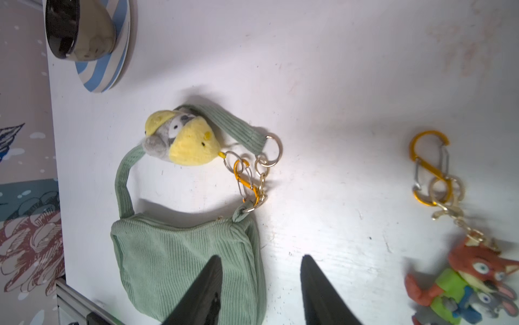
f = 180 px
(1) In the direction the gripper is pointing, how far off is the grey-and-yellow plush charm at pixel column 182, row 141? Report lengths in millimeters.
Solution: around 109 millimeters
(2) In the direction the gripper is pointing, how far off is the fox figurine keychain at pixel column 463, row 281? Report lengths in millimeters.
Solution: around 15 millimeters
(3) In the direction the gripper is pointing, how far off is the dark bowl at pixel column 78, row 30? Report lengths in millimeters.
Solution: around 234 millimeters
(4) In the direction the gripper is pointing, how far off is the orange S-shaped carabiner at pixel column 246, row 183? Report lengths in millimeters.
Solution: around 112 millimeters
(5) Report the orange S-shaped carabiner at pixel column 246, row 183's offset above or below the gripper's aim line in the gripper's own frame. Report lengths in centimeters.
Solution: down by 2.5 centimeters
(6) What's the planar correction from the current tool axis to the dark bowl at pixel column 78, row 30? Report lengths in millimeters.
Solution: left by 254 millimeters and up by 126 millimeters
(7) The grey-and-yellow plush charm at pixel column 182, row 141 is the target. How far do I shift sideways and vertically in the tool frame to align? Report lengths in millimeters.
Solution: left by 79 millimeters and up by 23 millimeters
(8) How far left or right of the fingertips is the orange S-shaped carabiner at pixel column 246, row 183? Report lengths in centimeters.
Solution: left by 1.6 centimeters
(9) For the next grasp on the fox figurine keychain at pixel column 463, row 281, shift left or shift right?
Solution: right
